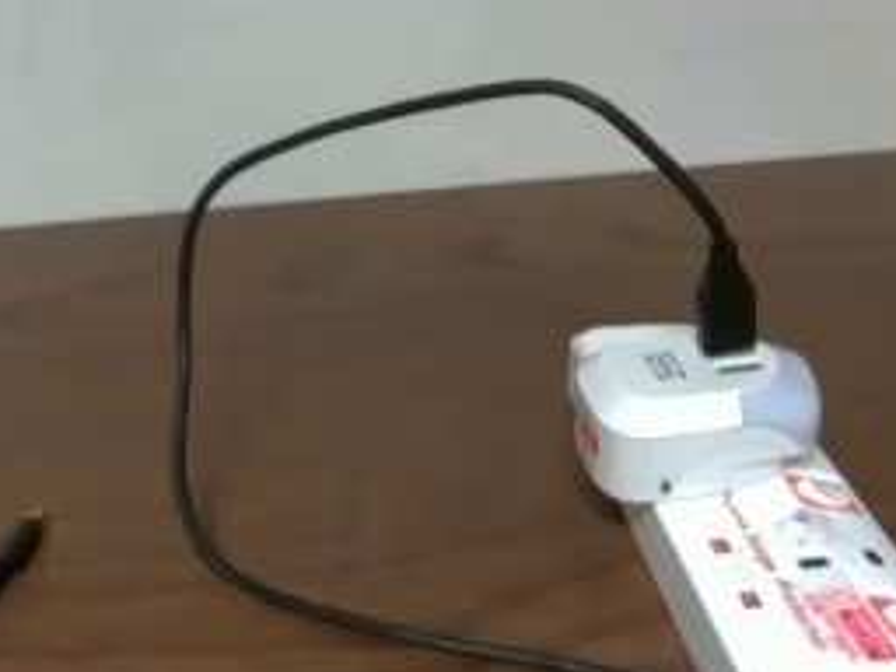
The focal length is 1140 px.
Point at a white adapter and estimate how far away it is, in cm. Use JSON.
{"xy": [817, 628], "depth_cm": 29.0}
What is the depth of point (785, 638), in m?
0.288
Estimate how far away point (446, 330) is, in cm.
48.5
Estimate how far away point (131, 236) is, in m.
0.600
